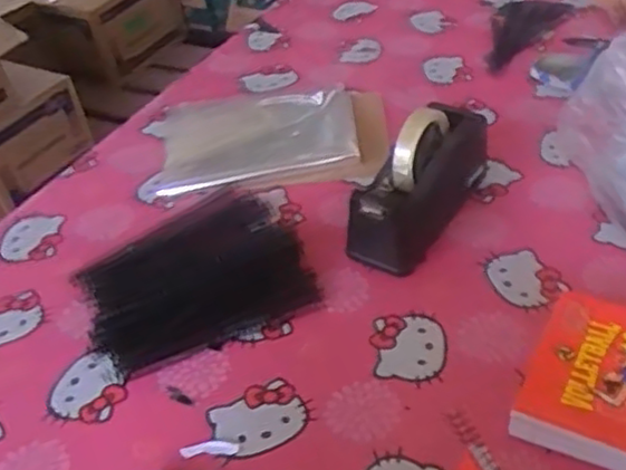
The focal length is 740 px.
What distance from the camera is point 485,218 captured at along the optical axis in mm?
855

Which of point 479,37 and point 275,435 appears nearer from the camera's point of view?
point 275,435

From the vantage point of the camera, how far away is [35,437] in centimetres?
73.5

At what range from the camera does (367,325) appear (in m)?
0.756

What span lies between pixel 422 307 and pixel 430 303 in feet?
0.034

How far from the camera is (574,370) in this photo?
631 millimetres

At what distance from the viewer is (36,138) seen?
7.426ft

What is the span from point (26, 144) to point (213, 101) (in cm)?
131.7

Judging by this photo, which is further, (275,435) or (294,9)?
(294,9)

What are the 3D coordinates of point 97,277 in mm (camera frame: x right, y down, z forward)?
(-229, 44, 851)

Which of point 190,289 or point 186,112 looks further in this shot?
point 186,112

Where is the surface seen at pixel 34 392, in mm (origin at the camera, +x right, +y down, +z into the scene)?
(-263, 149, 768)

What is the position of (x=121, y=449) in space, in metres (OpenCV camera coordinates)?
(-0.166, 0.189, 0.703)

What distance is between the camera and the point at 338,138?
98.6 cm

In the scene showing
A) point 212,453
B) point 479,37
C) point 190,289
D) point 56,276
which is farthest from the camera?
point 479,37

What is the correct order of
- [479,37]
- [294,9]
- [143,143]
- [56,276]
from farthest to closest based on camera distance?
[294,9]
[479,37]
[143,143]
[56,276]

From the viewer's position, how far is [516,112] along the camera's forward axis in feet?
3.402

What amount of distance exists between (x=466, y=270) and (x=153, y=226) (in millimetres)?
385

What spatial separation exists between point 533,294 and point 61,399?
1.556 ft

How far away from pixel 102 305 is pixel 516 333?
42.5 centimetres

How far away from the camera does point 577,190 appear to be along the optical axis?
88.2 centimetres

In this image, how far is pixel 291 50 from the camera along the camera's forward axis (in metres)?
1.242

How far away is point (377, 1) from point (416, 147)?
24.96 inches
